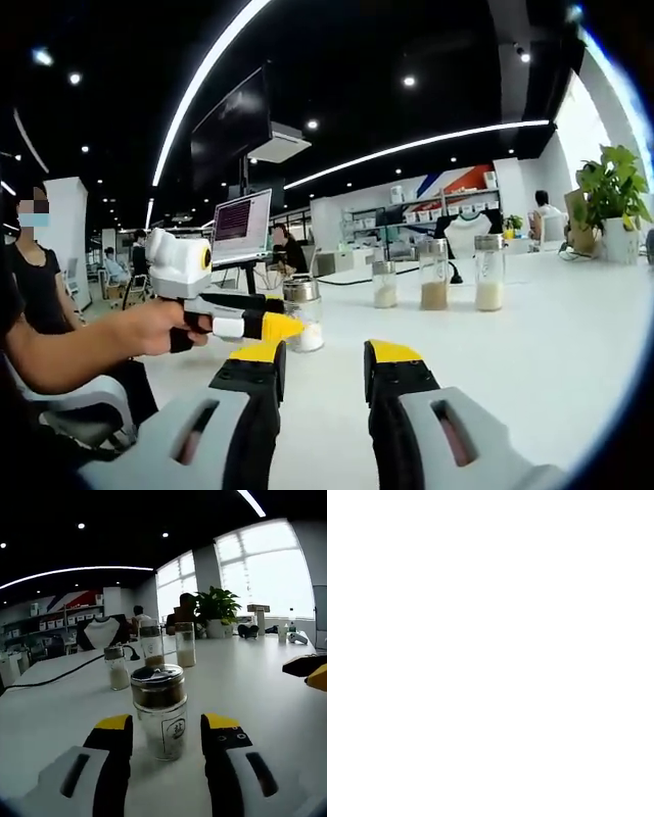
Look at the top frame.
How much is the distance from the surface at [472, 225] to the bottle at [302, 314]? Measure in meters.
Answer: 1.16 m
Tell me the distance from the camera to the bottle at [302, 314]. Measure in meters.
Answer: 0.24 m
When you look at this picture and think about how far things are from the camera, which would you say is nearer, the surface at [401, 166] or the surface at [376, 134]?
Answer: The surface at [376, 134]
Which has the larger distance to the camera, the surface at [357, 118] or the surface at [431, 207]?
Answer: The surface at [431, 207]
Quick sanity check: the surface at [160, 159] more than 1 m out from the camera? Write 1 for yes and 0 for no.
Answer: 1
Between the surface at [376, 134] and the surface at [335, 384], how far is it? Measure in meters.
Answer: 4.34 m
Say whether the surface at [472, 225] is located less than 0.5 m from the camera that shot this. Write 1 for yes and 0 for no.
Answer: 0
